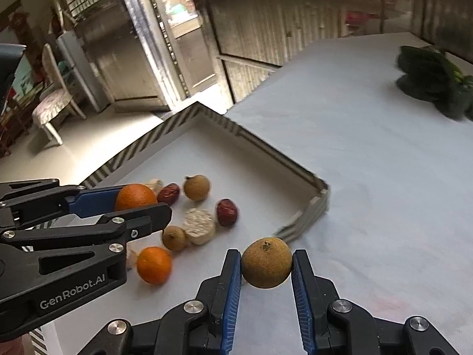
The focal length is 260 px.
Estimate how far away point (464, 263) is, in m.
0.168
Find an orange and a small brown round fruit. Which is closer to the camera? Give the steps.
Orange: pixel (155, 260), depth: about 19.6 cm
Small brown round fruit: pixel (267, 258), depth: about 11.1 cm
Depths: 11.1 < 19.6
Closer to the camera: small brown round fruit
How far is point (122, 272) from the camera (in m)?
0.098
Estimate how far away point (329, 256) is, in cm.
20.2
